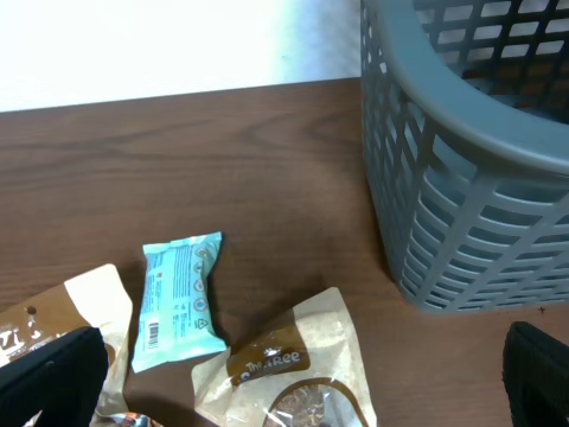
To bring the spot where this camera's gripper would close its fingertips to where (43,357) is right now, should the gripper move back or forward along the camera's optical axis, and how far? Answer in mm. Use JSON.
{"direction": "back", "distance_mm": 22}

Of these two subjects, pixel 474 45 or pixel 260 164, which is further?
pixel 260 164

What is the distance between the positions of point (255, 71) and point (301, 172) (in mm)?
185

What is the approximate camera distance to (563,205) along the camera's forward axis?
16.4cm

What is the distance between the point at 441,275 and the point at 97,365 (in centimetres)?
23.3

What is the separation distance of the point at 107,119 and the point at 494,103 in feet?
1.812

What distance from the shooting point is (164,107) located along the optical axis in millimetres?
568

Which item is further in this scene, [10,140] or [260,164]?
[10,140]

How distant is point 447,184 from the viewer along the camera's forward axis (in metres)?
0.205

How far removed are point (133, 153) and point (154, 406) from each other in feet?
1.054

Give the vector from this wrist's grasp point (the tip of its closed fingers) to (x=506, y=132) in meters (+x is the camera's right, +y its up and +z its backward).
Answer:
(0.072, 0.060, -0.028)

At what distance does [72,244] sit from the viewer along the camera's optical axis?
0.444m

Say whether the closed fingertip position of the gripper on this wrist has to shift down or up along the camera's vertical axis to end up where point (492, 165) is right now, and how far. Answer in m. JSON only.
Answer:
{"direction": "up", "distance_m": 0.053}

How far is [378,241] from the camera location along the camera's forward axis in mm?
420

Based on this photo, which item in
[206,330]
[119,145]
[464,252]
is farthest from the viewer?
[119,145]

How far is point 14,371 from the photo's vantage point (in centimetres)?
6.9

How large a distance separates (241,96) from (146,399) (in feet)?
1.348

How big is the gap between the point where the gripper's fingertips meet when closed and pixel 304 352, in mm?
240

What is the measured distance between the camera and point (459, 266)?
0.249m

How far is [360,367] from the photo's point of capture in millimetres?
307

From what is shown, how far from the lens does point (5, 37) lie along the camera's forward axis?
494mm

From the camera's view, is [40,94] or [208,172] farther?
[40,94]

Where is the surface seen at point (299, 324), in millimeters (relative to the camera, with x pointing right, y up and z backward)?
(13, -95, -331)

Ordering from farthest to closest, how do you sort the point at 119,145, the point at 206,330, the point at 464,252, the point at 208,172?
the point at 119,145 > the point at 208,172 > the point at 206,330 > the point at 464,252

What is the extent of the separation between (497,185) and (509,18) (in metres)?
0.293

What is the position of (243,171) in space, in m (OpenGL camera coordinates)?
(-0.051, 0.053, -0.489)

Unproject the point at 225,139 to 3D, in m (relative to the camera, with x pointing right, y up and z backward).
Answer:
(-0.079, 0.100, -0.522)
